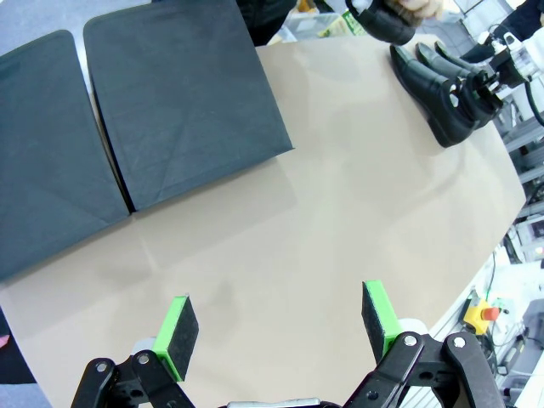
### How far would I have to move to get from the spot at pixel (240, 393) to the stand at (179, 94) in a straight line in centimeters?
38.4

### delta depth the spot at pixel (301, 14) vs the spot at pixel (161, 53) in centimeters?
126.5

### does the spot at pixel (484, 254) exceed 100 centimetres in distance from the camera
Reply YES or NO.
NO.

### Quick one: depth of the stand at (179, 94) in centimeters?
33.4

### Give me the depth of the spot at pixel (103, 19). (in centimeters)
28.5

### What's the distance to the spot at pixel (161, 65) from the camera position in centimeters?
32.3

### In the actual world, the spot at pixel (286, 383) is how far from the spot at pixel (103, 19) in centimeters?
53.1

